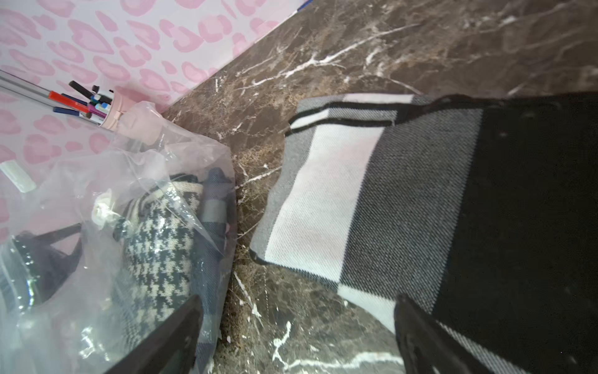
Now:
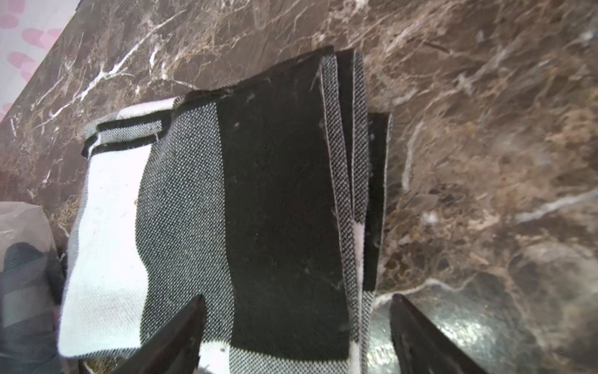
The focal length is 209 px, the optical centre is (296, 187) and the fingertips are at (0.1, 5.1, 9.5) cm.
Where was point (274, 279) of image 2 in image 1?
[511, 282]
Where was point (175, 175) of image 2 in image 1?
[421, 157]
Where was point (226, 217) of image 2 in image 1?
[462, 210]
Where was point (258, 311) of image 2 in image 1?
[472, 302]
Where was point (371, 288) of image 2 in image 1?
out of view
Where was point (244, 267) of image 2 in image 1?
[472, 259]
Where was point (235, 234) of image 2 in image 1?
[470, 228]
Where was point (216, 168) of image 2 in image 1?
[460, 165]
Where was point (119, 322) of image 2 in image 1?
[324, 255]
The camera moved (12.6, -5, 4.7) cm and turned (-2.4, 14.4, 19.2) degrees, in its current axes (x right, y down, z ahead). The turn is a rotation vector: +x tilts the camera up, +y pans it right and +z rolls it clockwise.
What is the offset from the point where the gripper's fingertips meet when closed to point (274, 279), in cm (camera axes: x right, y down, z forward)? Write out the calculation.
In image 1: (511, 282)
Lens distortion: small
With the camera's turn undone = (511, 282) rotated by (2.4, -14.4, -19.2) degrees = (436, 202)
Parallax in x = 436 - 274 = 162 px
Pixels from centre = 436 - 296 = 140 px
Depth = (focal length * move right - pixels from centre * move ahead) / parallax = (209 * 12.6 - 140 * 4.7) / 162 = (2633.4 - 658) / 162 = 1975.4 / 162 = 12.2 cm
Right of the camera ~ -1.3 cm
Down from the camera ~ 5.0 cm
Offset = (right, down, depth) - fingertips = (-1.3, 5.0, 12.2) - (0.1, 5.1, 9.5) = (-1.4, -0.1, 2.7) cm
Between the fingers? no
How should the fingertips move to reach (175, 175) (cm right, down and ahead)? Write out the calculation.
In image 1: (421, 157)
Lens distortion: small
With the camera's turn undone = (421, 157) rotated by (2.4, -14.4, -19.2) degrees = (344, 124)
Parallax in x = 344 - 175 = 169 px
Pixels from centre = 344 - 296 = 48 px
Depth = (focal length * move right - pixels from centre * move ahead) / parallax = (209 * 12.6 - 48 * 4.7) / 169 = (2633.4 - 225.6) / 169 = 2407.8 / 169 = 14.2 cm
Right of the camera = (x - centre x) * depth / focal length = (175 - 296) * 14.2 / 209 = -8.2 cm
Down from the camera = (y - centre y) * depth / focal length = (175 - 187) * 14.2 / 209 = -0.8 cm
Offset = (right, down, depth) - fingertips = (-8.2, -0.8, 14.2) - (0.1, 5.1, 9.5) = (-8.3, -5.9, 4.7) cm
Between the fingers? no
